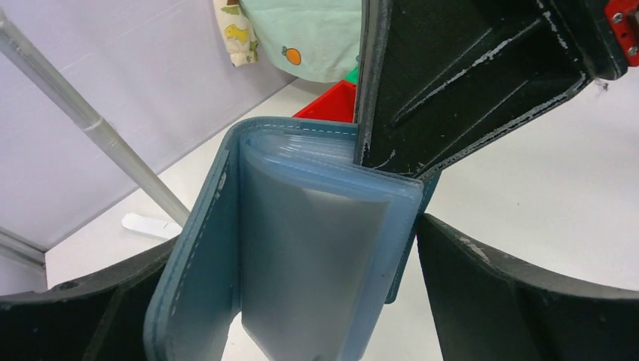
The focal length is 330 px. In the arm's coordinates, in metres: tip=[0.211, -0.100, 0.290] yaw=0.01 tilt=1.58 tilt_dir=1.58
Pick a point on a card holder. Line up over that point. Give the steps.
Card holder: pixel (287, 253)
Where the gripper would land: (320, 222)
Gap right in the picture ≈ -0.005 m
Gap up in the picture ≈ -0.027 m
Picture right, in the arm's axes = (cos(yaw), sin(yaw)) = (cos(0.01), sin(0.01)) = (1.000, 0.010)
Picture up, in the arm's axes = (-sin(yaw), cos(yaw)) = (-0.010, 1.000)
Move = gap right × picture right + gap up × picture up = -0.005 × (1.000, 0.010) + (-0.027) × (-0.010, 1.000) = (-0.005, -0.027) m
New position = tip + move = (0.211, -0.100) + (-0.005, -0.027) = (0.206, -0.127) m
Distance to move = √((-0.005)² + (-0.027)²) = 0.027 m
Already lined up (within 0.02 m)? 0.027 ≥ 0.02, so no
